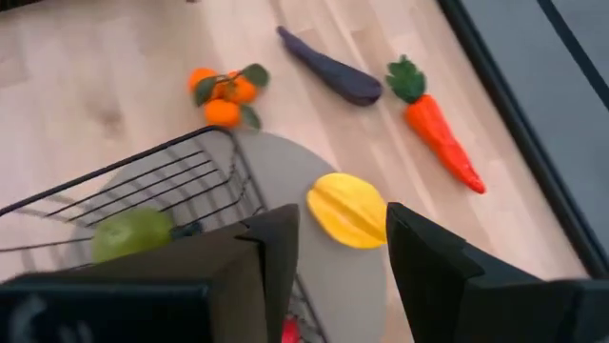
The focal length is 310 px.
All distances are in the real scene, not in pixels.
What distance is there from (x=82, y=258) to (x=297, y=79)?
0.346m

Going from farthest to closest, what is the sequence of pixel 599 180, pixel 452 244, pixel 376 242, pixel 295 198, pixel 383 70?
pixel 599 180, pixel 383 70, pixel 295 198, pixel 376 242, pixel 452 244

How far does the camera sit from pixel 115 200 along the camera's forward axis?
366mm

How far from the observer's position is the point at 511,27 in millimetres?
1472

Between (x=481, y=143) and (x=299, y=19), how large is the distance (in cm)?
31.3

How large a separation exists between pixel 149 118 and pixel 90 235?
15.9 centimetres

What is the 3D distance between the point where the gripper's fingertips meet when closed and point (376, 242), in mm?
248

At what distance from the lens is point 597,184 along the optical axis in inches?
52.55

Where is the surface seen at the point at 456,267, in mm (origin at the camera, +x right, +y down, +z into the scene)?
(33, 21, 66)

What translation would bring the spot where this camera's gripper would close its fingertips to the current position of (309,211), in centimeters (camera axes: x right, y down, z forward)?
(-0.2, 3.4, 27.6)

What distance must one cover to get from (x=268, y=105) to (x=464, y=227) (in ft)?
0.998

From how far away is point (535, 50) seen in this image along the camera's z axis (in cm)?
145.8

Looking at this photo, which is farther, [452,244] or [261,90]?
[261,90]

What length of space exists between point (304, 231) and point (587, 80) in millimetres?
1798

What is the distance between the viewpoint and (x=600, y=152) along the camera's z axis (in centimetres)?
137.3

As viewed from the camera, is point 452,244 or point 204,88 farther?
point 204,88

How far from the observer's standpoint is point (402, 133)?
41.8 centimetres

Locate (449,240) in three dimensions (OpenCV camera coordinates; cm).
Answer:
(3.8, 1.8, 7.9)

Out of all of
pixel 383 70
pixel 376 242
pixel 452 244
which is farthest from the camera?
pixel 383 70

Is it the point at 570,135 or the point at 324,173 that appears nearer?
the point at 324,173

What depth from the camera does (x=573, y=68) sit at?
4.786 ft

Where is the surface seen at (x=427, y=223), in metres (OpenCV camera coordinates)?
(0.036, 0.015, 0.088)

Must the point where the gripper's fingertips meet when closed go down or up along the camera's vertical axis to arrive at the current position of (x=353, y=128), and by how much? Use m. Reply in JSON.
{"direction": "up", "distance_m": 0.075}

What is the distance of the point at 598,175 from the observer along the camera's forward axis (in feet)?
4.413

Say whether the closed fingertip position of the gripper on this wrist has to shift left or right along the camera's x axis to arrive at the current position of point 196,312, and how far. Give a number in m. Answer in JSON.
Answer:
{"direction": "left", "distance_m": 0.022}

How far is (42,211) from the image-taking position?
36.6cm

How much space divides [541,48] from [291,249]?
1897 millimetres
